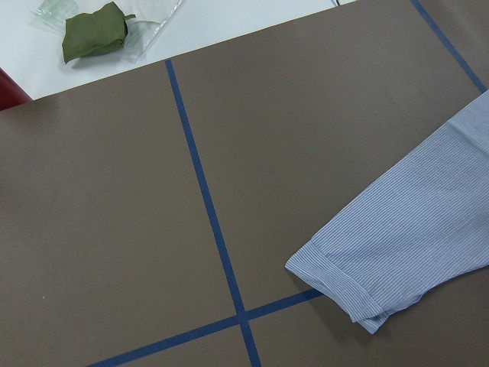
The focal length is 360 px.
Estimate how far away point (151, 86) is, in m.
0.538
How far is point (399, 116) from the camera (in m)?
0.478
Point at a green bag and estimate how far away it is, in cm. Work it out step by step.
Pixel: (97, 34)
Opposite edges: (62, 45), (124, 21)
Span in the image = sqrt((124 - 62)^2 + (45 - 21)^2) = 66 px
Actual span ≈ 12.9 cm
Distance from the camera = focal length * actual span / span in the image = 360 * 12.9 / 66 = 70.4 cm
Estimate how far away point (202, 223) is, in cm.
44.2
